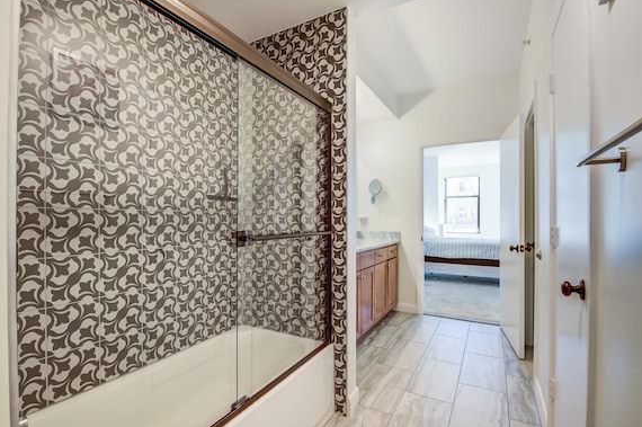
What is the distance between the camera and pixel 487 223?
763 cm

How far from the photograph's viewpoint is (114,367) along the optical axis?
158cm

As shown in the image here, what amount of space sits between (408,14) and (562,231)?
1.91 metres

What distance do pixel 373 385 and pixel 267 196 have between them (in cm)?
150

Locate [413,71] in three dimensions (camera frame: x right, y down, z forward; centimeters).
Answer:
(96, -147, 319)

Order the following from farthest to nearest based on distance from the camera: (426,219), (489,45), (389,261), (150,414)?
1. (426,219)
2. (389,261)
3. (489,45)
4. (150,414)

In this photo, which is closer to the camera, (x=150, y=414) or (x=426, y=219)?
(x=150, y=414)

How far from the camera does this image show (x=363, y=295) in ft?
9.04

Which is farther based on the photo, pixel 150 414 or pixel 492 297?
pixel 492 297

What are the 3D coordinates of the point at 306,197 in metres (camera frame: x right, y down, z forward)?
(-0.09, -0.10, 1.95)

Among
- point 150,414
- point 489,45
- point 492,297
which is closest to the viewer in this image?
point 150,414

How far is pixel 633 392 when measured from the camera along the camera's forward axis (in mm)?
688

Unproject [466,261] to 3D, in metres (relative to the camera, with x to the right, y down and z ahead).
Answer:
(2.49, 0.83, 5.22)

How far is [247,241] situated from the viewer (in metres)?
1.59

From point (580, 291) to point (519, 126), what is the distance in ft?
6.45

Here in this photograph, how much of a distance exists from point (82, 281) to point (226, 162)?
1.10m

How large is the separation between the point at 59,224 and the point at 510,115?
3.87 m

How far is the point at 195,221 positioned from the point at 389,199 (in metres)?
2.49

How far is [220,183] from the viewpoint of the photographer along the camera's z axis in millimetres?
2187

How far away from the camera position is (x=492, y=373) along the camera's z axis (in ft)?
7.38

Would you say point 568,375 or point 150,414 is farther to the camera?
point 150,414

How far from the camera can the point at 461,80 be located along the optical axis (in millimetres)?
3371

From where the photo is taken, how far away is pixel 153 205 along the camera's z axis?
183 centimetres
